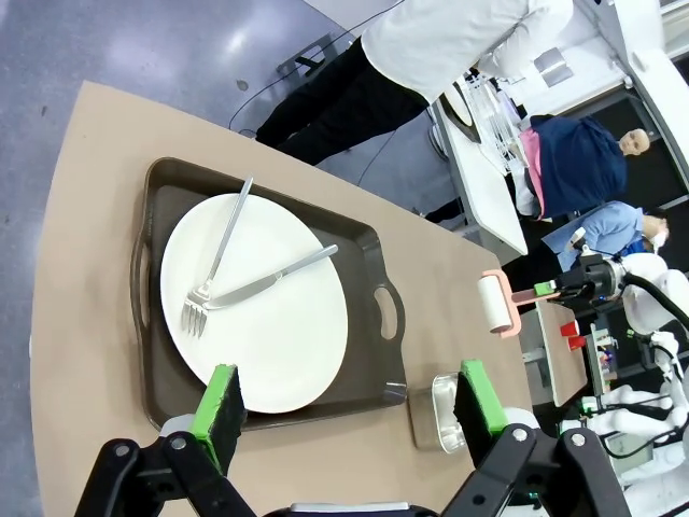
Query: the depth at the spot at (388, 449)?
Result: Around 53 centimetres.
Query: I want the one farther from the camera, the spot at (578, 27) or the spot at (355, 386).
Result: The spot at (578, 27).
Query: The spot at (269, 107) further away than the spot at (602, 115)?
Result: No.
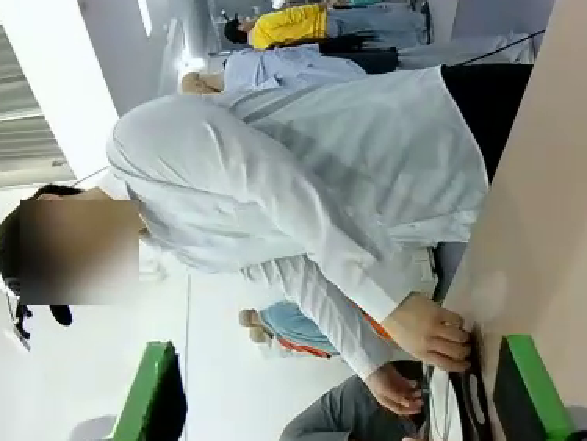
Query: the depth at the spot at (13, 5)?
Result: Around 297 centimetres.
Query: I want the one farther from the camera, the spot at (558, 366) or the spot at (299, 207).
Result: The spot at (299, 207).
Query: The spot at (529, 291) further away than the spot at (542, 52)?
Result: Yes.
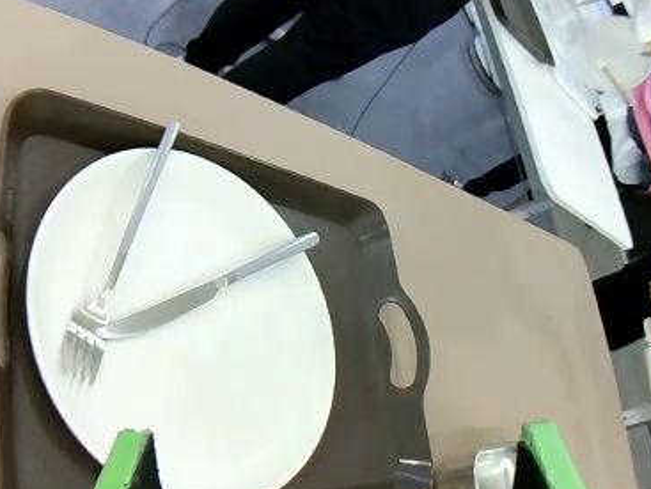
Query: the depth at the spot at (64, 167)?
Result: Around 42 centimetres.
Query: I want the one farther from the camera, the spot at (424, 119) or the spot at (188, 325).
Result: The spot at (424, 119).
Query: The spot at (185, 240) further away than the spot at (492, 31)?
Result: No.
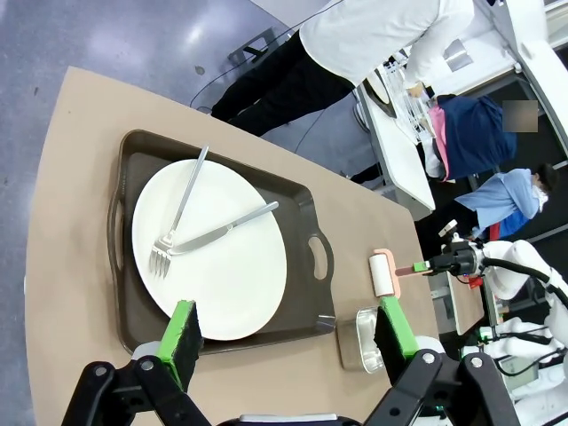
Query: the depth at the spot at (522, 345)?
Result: Around 158 centimetres.
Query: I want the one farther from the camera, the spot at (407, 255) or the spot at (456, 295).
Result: The spot at (456, 295).
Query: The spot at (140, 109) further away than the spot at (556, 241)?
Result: No.
